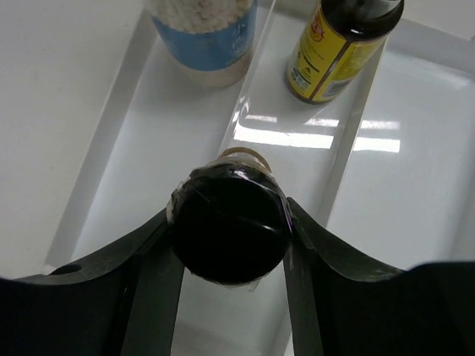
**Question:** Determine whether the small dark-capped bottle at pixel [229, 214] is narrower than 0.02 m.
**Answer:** no

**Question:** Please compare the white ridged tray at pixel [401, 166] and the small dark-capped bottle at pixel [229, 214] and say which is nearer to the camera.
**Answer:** The small dark-capped bottle is nearer.

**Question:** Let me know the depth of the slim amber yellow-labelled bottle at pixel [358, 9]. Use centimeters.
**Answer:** 13.7 cm or so.

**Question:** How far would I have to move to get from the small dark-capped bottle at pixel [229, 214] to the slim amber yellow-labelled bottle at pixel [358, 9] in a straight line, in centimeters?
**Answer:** Roughly 10.1 cm in a straight line.

